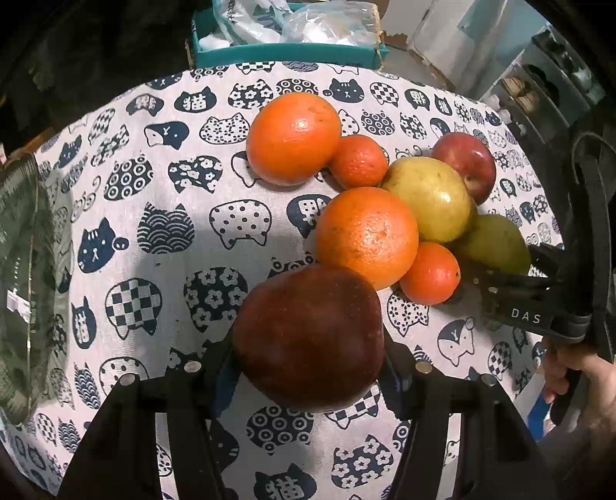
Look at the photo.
Hey, which is nearer the camera, the point at x=290, y=340 or the point at x=126, y=285? Use a full sentence.

Looking at the point at x=290, y=340 and the point at x=126, y=285, what sits nearer the lens is the point at x=290, y=340.

Okay, how far behind the point at x=289, y=300 does the point at x=251, y=132 sit? Answer in centimeters. Use a full sentence.

From the viewpoint, the point at x=251, y=132 is farther than the point at x=289, y=300 by approximately 4.5 centimetres.

So how far away from us is the point at x=271, y=97 in this picture? Answer in centimeters. Use a full sentence.

Judging by eye, the point at x=271, y=97 is 17.7 centimetres from the camera.

